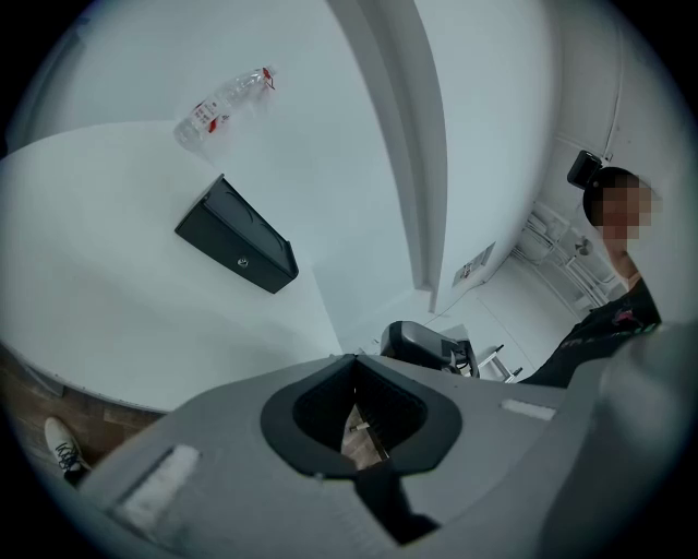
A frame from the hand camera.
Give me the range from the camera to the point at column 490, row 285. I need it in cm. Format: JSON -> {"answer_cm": 179.7}
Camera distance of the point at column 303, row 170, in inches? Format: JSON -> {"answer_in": 19.7}
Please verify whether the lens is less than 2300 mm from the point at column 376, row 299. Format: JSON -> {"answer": true}
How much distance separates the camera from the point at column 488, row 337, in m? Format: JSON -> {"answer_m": 1.595}
